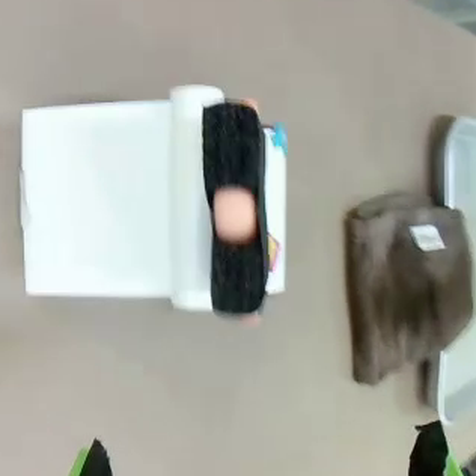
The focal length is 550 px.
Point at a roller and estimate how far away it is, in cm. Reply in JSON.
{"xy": [231, 214], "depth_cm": 19.9}
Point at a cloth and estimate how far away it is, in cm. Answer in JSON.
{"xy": [407, 286], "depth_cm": 49.4}
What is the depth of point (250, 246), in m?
0.202
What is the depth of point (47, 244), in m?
0.287
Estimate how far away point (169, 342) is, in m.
0.362
